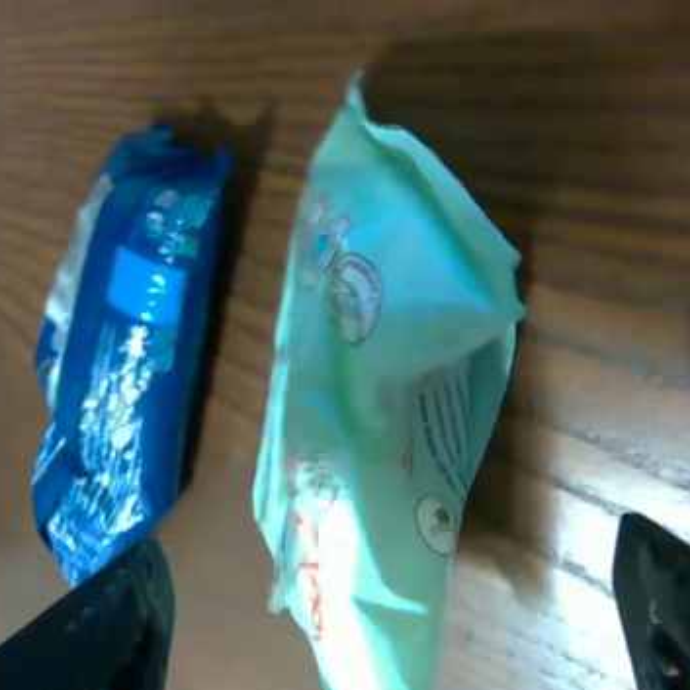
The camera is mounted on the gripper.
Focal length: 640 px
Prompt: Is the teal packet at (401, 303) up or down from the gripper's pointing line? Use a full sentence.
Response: In the end effector's frame, pointing straight at the teal packet at (401, 303) requires the gripper to move up.

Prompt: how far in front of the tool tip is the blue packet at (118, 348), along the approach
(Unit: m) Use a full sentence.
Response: The gripper's remaining advance to be level with the blue packet at (118, 348) is 0.092 meters.

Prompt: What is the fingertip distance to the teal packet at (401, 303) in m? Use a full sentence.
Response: Measured at the fingertips, my distance to the teal packet at (401, 303) is 0.042 meters.

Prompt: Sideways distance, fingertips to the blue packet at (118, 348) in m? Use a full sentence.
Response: Measured sideways from the fingers, the position of the blue packet at (118, 348) is 0.074 meters left.

